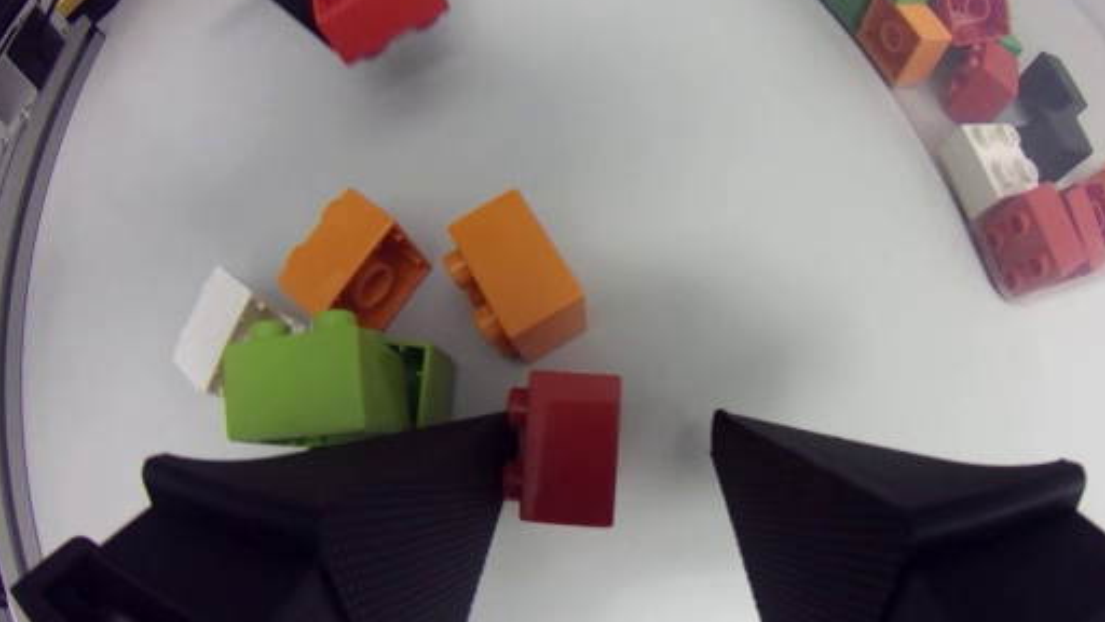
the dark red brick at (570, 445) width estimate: 2.0 cm
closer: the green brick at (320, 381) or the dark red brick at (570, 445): the green brick
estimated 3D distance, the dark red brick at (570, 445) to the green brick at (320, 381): 5.0 cm
